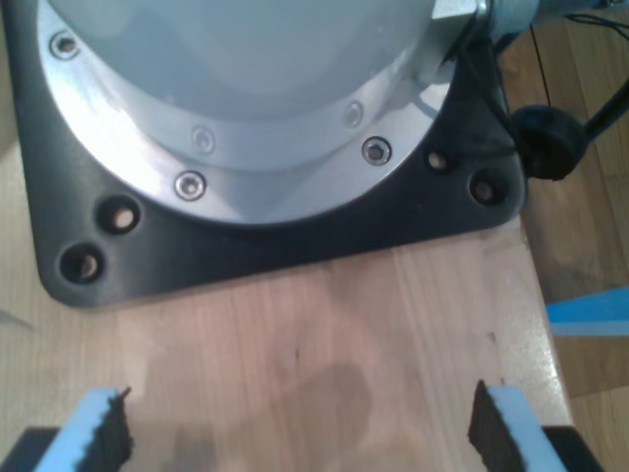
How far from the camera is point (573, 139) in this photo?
18.6cm

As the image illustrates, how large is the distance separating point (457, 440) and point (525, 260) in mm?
59

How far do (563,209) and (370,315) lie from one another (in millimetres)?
960

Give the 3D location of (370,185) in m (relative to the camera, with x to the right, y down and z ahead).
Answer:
(0.016, -0.016, 0.175)

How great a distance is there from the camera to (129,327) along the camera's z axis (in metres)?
0.178

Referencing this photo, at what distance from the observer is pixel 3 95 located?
0.605 ft

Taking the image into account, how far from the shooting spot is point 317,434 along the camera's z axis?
17.8cm

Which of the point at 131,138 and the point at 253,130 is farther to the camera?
the point at 131,138

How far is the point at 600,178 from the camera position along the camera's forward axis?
1.060m

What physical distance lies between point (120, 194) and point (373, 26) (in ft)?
0.317

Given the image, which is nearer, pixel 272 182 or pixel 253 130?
pixel 253 130

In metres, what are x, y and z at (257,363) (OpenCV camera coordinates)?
(-0.017, 0.037, 0.180)

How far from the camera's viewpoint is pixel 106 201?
179 mm

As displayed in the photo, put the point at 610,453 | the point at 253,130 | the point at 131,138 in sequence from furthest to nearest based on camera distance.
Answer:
the point at 610,453 → the point at 131,138 → the point at 253,130

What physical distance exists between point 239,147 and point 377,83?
3.9 cm

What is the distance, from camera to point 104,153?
170mm

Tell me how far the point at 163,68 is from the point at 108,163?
0.191 feet

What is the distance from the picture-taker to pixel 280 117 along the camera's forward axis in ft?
0.455

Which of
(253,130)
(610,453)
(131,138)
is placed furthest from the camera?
(610,453)

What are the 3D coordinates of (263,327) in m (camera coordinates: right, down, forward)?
(-0.016, 0.026, 0.181)

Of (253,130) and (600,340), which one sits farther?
(600,340)

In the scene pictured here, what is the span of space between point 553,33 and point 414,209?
3.501ft

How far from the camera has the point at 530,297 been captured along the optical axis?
189 millimetres
